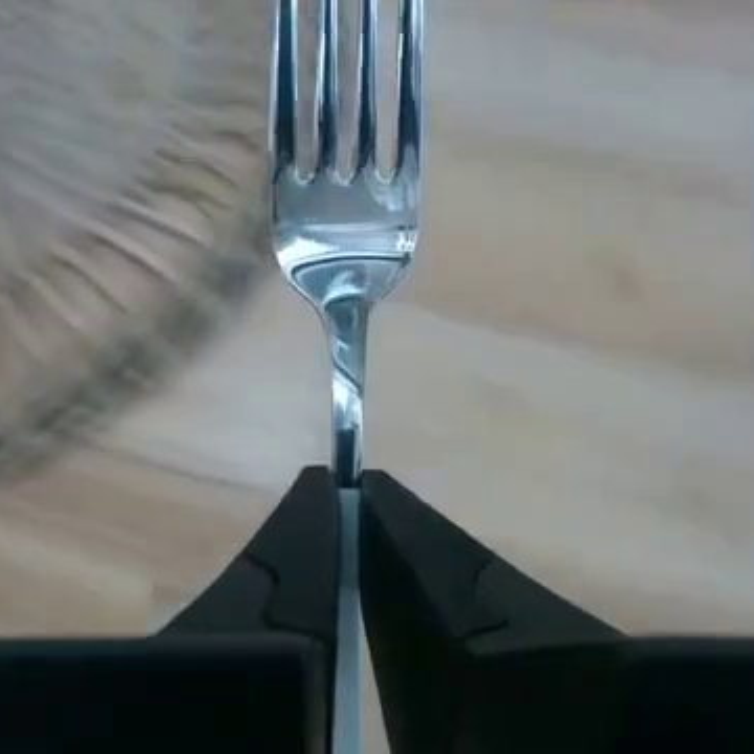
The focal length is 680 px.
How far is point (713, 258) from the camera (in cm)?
23.9
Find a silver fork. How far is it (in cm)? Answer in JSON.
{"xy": [344, 212], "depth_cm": 11.3}
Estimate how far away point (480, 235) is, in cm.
25.3
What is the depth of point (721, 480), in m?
0.211
